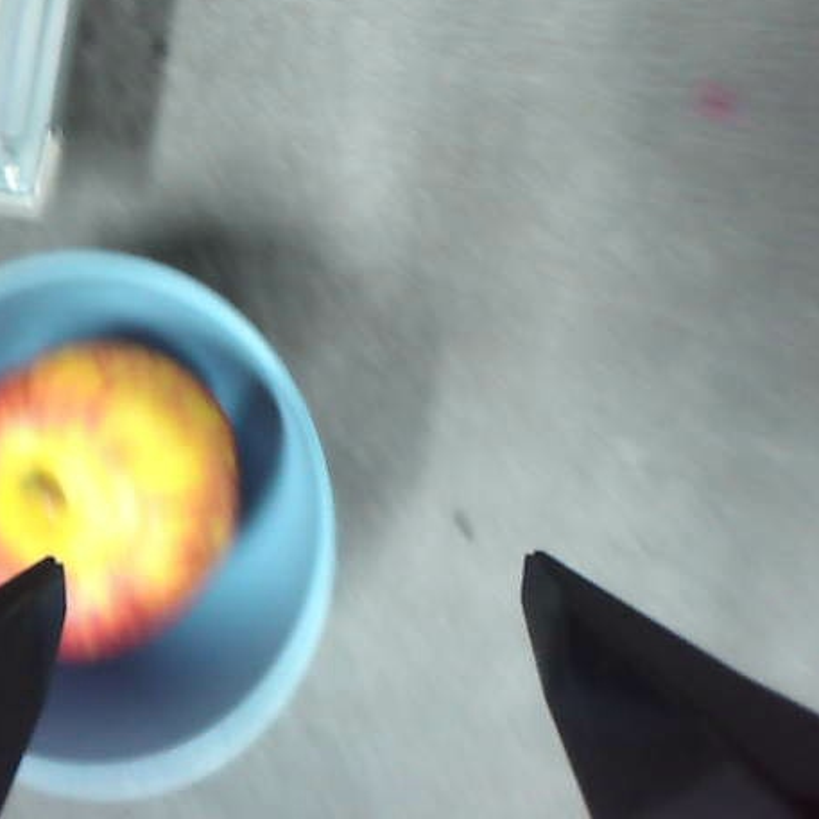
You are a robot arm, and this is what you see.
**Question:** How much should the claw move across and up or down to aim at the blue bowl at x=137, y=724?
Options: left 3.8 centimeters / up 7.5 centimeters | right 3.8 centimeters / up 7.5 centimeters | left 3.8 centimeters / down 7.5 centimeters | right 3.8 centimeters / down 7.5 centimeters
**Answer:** left 3.8 centimeters / down 7.5 centimeters

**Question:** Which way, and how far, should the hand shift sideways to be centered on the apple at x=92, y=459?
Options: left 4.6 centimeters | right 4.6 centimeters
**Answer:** left 4.6 centimeters

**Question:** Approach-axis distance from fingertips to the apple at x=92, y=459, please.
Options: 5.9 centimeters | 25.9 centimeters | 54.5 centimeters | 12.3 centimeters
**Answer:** 5.9 centimeters

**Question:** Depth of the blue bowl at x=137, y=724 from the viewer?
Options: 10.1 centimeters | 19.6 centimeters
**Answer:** 19.6 centimeters

